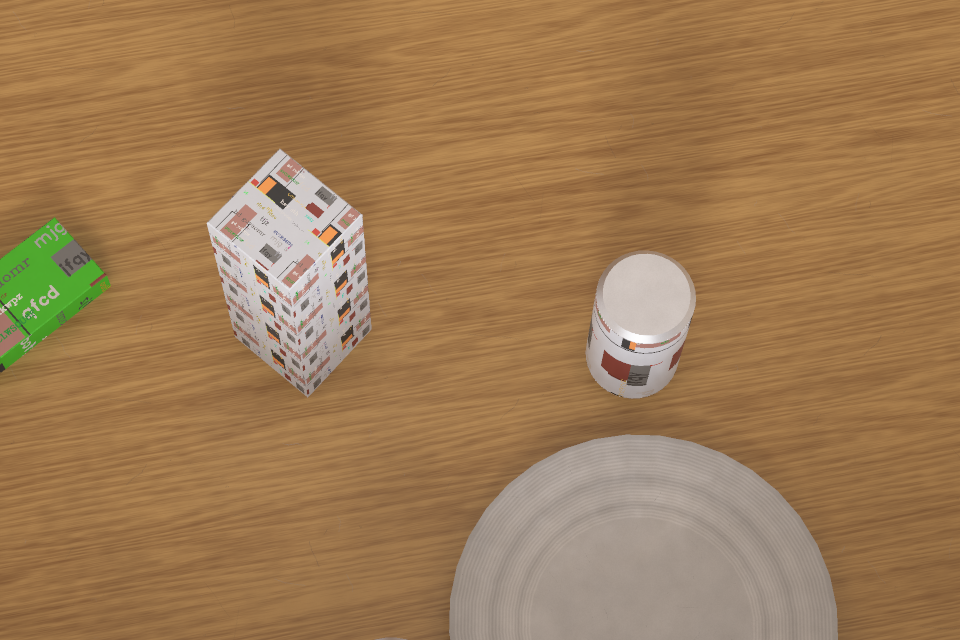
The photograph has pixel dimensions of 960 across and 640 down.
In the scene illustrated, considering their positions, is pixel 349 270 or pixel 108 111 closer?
pixel 349 270

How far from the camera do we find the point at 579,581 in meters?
1.526

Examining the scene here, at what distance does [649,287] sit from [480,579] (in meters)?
0.230

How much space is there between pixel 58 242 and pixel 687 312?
45.3 centimetres

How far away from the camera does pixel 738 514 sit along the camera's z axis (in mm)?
1537

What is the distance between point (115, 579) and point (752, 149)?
555 millimetres

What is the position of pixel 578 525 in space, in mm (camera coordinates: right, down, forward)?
(68, 141, 1538)

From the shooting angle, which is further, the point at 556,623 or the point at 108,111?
the point at 108,111

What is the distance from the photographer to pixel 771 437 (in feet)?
5.148

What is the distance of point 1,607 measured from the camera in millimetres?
1517

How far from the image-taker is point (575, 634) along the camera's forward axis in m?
1.514

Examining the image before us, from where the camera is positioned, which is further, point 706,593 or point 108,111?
point 108,111

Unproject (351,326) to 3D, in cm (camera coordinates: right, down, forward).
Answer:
(-8.9, 0.4, 154.4)

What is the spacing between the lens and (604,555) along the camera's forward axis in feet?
5.030

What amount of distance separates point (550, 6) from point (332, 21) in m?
0.164

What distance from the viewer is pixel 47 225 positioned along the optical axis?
5.219 ft

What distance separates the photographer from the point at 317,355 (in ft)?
4.996
